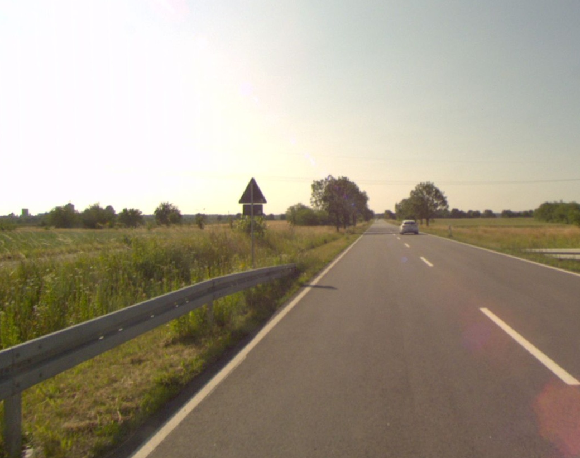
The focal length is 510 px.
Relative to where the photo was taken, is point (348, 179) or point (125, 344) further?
point (348, 179)

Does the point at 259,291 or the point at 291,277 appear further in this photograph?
the point at 291,277

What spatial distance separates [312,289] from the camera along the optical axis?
41.1ft

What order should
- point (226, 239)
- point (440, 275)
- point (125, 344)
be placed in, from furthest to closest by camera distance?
point (226, 239)
point (440, 275)
point (125, 344)

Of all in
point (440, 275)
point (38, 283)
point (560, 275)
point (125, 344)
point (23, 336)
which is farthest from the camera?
point (440, 275)

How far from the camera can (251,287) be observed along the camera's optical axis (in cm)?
1003

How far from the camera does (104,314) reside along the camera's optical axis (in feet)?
28.4

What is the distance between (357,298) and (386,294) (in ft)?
2.11

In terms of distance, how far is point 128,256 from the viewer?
1231 cm

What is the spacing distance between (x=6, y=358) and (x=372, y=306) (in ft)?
18.7

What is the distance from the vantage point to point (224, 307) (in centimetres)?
873

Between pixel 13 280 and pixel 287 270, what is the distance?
6438mm

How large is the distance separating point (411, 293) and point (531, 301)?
8.55 ft

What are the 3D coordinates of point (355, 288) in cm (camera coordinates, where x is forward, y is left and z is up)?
(1231, -170, -144)

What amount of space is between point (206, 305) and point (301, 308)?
2867 mm

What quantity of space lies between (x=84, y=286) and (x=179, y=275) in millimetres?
3410

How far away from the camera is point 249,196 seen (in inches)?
577

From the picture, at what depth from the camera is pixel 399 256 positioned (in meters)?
21.6

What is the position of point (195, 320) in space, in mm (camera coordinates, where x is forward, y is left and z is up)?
(7362, 1225, -1268)

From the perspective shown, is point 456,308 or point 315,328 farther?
point 456,308

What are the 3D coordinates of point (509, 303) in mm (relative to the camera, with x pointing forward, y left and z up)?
(9080, -4189, -1418)

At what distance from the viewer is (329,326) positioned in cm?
813

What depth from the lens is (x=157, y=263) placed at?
39.1 ft
